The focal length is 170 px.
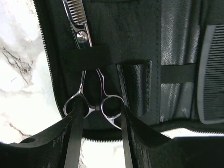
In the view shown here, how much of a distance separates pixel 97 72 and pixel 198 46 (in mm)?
89

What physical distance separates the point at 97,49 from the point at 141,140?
83 millimetres

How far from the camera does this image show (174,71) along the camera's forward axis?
147 mm

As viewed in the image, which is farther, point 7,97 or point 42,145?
point 7,97

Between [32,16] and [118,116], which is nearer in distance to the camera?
[32,16]

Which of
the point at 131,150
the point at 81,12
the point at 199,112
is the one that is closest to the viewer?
the point at 131,150

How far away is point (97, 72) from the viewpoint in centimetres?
14.3

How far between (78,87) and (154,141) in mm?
96

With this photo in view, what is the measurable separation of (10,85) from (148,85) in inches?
4.96

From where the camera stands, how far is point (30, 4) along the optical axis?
12.3cm

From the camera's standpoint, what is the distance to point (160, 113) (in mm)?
170

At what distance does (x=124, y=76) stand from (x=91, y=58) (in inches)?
1.32

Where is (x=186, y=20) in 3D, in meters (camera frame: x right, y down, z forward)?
(0.058, -0.050, 0.130)

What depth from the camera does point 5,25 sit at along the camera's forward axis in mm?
127

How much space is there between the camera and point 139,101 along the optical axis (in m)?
0.157

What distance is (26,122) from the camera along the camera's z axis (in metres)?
0.166

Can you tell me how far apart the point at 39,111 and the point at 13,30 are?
7.7 cm

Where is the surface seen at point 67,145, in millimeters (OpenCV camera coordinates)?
(-25, 34, 90)

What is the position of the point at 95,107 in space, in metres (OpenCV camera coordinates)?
(-0.016, 0.023, 0.159)

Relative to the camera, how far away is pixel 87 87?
0.495 ft

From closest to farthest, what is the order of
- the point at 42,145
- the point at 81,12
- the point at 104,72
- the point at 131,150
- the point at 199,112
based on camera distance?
the point at 42,145
the point at 131,150
the point at 81,12
the point at 104,72
the point at 199,112

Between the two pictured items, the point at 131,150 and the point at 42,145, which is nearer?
the point at 42,145

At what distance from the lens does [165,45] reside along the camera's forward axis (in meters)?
0.139
